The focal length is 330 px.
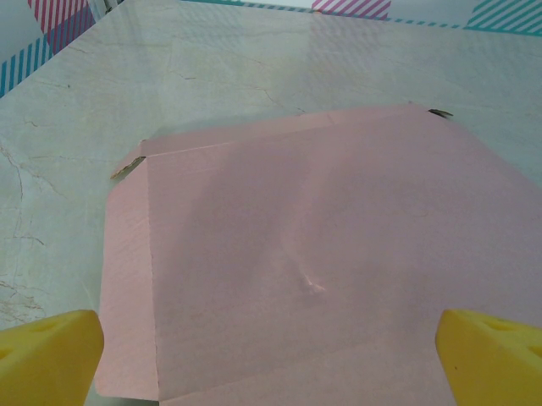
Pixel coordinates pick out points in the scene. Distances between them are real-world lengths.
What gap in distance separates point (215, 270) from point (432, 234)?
11.7 cm

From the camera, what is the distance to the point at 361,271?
0.164 m

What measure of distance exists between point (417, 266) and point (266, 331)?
0.274 feet

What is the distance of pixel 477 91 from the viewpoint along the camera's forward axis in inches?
10.60

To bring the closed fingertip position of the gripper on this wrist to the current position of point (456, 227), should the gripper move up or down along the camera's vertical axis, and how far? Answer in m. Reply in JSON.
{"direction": "up", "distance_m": 0.022}

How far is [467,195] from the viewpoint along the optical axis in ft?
0.648

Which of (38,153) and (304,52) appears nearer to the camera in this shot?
(38,153)

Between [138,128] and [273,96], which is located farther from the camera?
[273,96]

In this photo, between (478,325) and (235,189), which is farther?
(235,189)

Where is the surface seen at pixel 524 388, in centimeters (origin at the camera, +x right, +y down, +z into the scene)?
(5.0, 3.6, 6.4)

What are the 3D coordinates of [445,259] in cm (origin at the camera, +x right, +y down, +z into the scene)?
(9.2, 2.8, 17.0)

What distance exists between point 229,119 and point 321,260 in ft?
0.417

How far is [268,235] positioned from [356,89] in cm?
16.0

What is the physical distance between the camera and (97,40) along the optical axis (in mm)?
317

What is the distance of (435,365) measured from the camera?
0.135 m

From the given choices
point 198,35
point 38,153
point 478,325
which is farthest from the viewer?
point 198,35

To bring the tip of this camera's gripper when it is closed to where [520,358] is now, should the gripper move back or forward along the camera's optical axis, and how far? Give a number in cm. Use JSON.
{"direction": "back", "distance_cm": 2.8}

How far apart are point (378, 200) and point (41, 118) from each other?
241mm

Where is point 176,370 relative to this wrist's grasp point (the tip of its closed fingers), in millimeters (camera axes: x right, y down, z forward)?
(-36, 31, 38)

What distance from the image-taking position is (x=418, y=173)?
0.208m

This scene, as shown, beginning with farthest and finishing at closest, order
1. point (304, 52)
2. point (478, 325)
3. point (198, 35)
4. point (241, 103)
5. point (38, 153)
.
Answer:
point (198, 35), point (304, 52), point (241, 103), point (38, 153), point (478, 325)

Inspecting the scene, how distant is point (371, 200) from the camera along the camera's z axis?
0.195 meters

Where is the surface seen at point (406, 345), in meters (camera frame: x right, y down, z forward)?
(0.059, 0.060, 0.140)

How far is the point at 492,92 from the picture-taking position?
26.9 centimetres

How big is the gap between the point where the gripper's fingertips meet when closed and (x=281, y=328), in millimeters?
53

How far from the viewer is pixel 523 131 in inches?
9.32

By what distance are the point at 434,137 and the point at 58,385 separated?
24.2 cm
